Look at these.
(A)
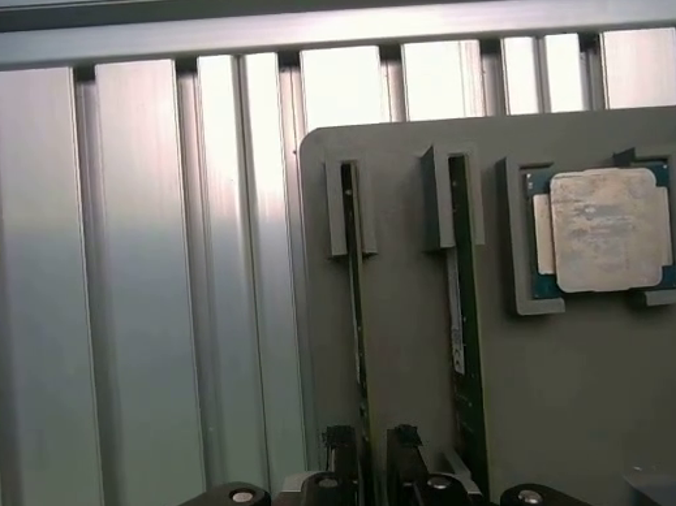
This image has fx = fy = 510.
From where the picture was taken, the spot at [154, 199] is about twenty centimetres away.
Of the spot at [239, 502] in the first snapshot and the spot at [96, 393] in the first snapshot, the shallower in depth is the spot at [239, 502] in the first snapshot.
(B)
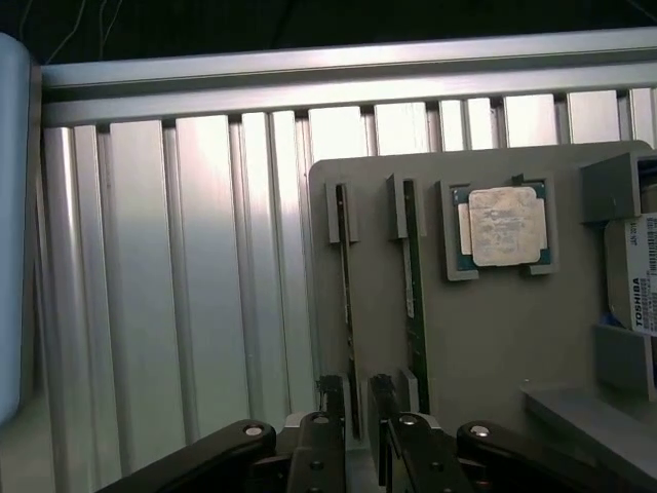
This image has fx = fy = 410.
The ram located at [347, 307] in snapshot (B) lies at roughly twenty-three centimetres from the camera.
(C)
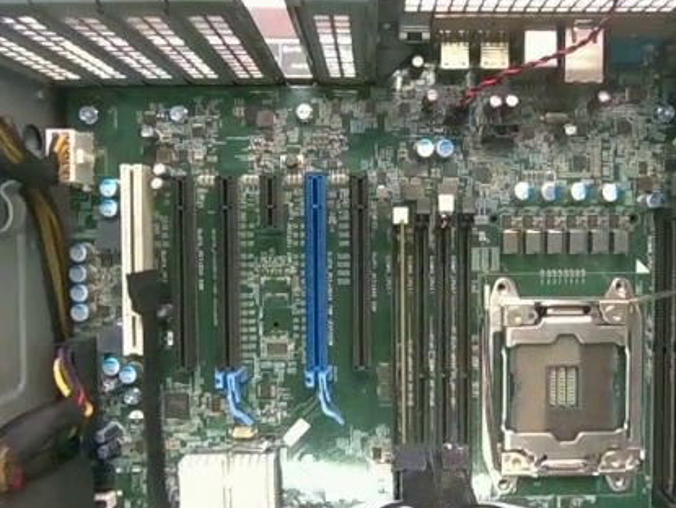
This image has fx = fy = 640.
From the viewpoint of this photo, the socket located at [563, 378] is thirty centimetres away.
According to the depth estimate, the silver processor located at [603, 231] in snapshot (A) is eighteen centimetres from the camera.
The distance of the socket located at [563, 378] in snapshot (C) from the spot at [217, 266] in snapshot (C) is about seventeen centimetres.
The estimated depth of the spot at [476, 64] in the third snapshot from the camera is twenty-nine centimetres.
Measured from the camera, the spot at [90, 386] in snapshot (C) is thirty centimetres away.
